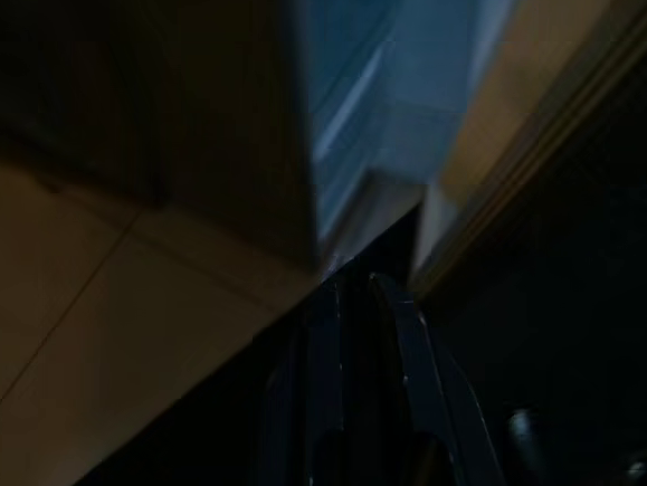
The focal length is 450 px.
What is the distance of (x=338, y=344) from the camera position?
0.266 ft

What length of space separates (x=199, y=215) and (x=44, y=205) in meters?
0.303

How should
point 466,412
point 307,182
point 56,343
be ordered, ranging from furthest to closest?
point 56,343 > point 307,182 > point 466,412

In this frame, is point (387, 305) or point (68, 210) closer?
point (387, 305)

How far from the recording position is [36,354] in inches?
30.08

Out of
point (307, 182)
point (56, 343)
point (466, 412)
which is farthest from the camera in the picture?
point (56, 343)

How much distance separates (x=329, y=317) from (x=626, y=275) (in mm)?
917

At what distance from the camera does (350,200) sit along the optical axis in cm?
78.1

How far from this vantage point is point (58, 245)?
0.822 metres

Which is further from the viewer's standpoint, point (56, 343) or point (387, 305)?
point (56, 343)

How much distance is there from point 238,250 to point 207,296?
0.098 meters

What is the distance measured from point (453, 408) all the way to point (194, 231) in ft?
2.633

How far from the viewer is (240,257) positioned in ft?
2.664

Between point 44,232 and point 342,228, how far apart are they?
1.826ft

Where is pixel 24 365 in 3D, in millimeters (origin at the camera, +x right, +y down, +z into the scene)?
(-509, 209, 757)

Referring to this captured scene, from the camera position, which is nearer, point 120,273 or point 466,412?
point 466,412

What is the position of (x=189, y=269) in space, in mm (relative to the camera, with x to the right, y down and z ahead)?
(-241, 48, 808)

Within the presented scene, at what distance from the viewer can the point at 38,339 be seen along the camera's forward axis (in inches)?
30.38

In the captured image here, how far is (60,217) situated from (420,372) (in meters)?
0.923

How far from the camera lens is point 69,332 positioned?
77.6cm

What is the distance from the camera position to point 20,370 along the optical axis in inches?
29.70

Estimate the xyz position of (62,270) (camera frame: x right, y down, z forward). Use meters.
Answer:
(-0.474, 0.051, 0.808)

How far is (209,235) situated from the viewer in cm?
82.6
